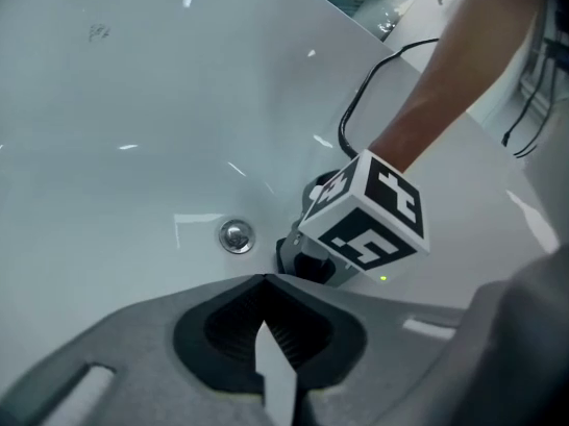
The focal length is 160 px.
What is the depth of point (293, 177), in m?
0.307
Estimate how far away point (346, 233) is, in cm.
9.8
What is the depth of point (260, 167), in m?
0.314
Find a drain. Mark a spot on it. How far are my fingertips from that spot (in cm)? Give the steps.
Where the fingertips would meet: at (277, 271), depth ≈ 11.0 cm
Drain: at (236, 237), depth ≈ 28.3 cm
Ahead = object depth − fingertip depth = 28.3 − 11.0 = 17.3 cm
Right of the fingertips ≈ -6.4 cm
Down from the fingertips ≈ 1.8 cm
Distance = √(ahead² + right² + down²) = √(17.3² + (-6.4)² + 1.8²) = 18.5 cm
